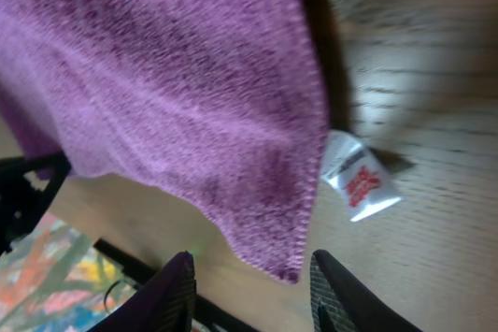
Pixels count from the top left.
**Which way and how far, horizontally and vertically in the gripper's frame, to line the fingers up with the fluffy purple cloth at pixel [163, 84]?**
Left: 3.1 centimetres and up: 5.1 centimetres

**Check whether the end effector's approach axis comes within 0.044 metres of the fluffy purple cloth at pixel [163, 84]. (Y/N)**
N

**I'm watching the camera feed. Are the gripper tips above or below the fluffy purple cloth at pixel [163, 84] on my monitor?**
Below

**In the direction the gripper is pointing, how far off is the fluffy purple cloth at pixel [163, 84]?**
Approximately 3.7 centimetres

